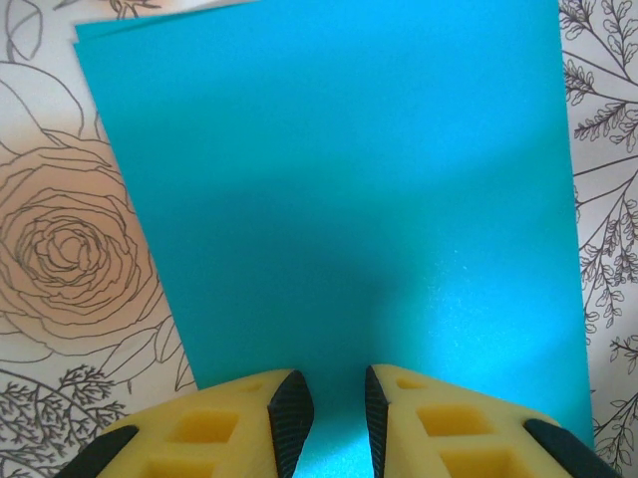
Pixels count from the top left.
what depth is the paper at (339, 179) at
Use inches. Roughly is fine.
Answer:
About 3 in from the camera.
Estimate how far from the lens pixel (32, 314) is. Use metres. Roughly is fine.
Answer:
I'd estimate 0.08 m.
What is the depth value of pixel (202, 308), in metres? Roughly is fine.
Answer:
Maybe 0.08 m.
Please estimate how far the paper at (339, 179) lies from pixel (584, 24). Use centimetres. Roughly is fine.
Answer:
About 7 cm apart.
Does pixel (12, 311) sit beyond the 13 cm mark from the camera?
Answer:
Nope
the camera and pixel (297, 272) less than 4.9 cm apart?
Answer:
Nope
